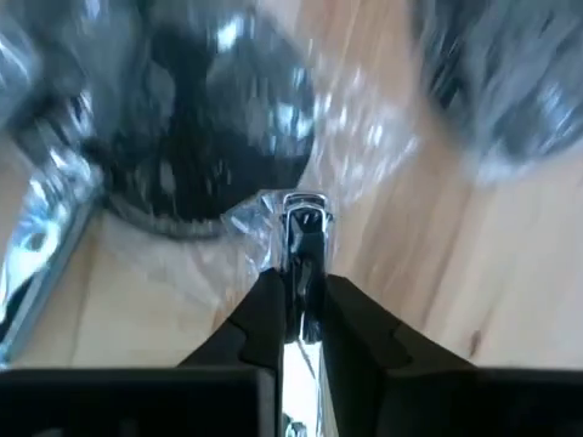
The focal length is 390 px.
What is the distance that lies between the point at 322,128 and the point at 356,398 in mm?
86

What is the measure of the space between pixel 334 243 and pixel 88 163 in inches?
3.28

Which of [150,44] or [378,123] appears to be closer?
[150,44]

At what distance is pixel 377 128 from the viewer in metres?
0.136

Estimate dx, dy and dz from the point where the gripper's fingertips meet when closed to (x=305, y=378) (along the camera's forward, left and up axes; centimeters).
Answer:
(0.5, -0.1, -2.7)

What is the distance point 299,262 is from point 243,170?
3.9 centimetres

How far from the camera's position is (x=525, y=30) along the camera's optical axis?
12.8cm

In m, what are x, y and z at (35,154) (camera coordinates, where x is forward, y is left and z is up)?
(0.109, 0.074, 0.019)

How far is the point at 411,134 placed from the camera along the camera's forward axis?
5.45 inches

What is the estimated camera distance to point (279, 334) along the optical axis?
0.230 feet

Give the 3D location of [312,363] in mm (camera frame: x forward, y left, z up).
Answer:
(112, -6, -41)

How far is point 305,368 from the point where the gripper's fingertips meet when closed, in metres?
0.024

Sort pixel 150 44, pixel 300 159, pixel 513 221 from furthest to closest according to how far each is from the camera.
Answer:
pixel 513 221
pixel 300 159
pixel 150 44

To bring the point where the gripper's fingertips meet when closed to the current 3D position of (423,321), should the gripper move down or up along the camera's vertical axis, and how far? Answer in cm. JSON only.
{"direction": "down", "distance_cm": 2.0}

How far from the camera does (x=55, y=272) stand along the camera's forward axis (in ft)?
0.388

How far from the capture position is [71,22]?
3.99 inches

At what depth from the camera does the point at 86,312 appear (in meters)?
0.128

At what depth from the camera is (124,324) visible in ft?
0.432

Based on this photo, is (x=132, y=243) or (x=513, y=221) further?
(x=513, y=221)

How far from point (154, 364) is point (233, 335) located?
3.27 inches

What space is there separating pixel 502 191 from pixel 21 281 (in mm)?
164

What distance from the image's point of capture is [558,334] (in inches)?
6.54

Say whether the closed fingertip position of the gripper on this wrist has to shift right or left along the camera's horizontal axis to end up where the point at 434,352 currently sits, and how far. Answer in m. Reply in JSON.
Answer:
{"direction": "right", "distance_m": 0.020}

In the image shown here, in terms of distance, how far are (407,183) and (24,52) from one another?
0.122 m

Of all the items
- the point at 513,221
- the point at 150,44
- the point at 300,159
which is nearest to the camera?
the point at 150,44

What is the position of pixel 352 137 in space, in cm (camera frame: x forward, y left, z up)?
(13.5, -2.0, 2.7)

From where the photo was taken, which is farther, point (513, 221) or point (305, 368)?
point (513, 221)
